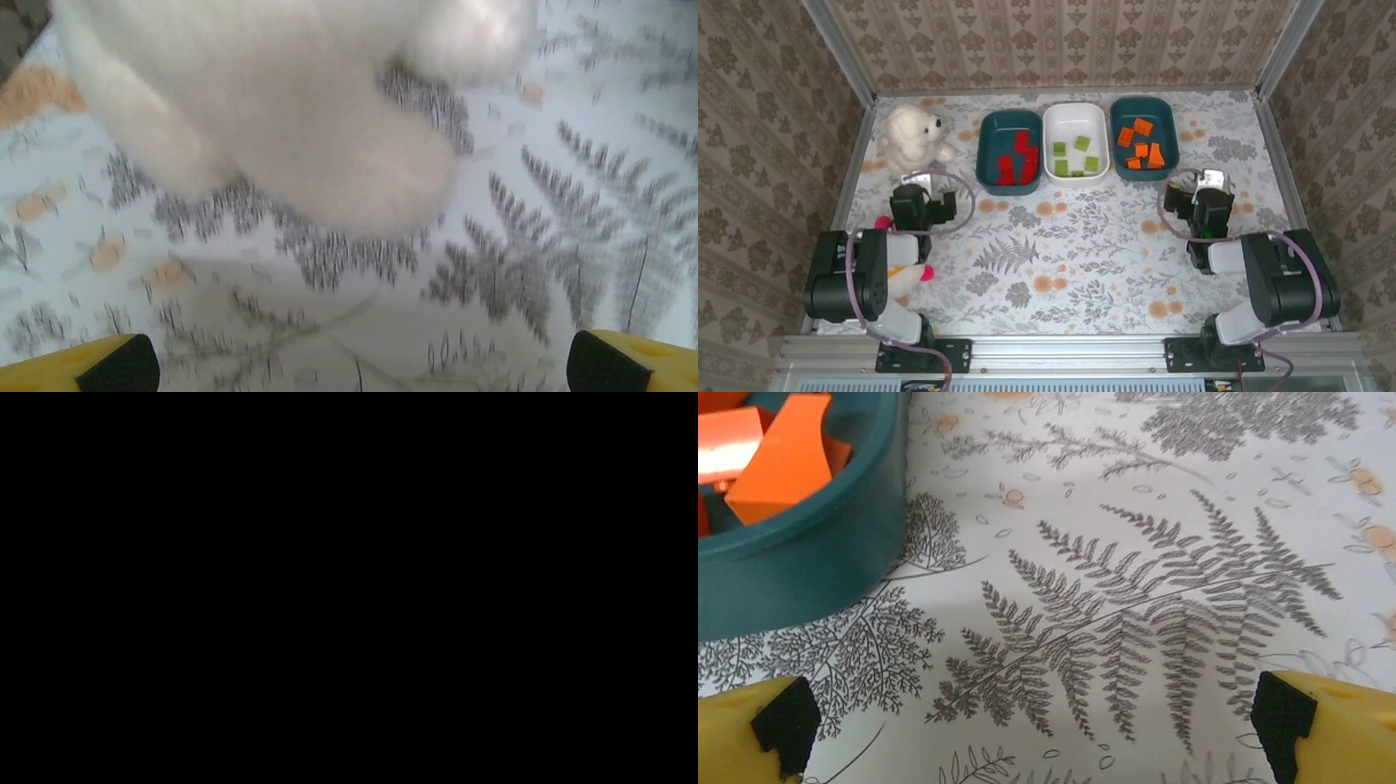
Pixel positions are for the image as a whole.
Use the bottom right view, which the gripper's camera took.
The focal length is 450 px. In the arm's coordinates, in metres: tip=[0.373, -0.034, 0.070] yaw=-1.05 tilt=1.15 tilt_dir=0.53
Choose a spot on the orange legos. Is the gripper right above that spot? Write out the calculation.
Orange legos: pixel (758, 422)
Going straight down, the gripper lands at: (1040, 762)
Error right in the picture ≈ -0.118 m
Error up in the picture ≈ 0.128 m
Picture right, in the arm's axes = (cos(yaw), sin(yaw)) = (cos(-1.05), sin(-1.05)) = (0.498, -0.867)
Picture up, in the arm's axes = (-sin(yaw), cos(yaw)) = (0.867, 0.498)
Move = error right × picture right + error up × picture up = -0.118 × (0.498, -0.867) + 0.128 × (0.867, 0.498) = (0.052, 0.166) m
New position = tip + move = (0.373, -0.034) + (0.052, 0.166) = (0.425, 0.132) m
Distance to move = √(0.052² + 0.166²) = 0.174 m
Lined up (within 0.02 m)? 0.174 ≥ 0.02, so no
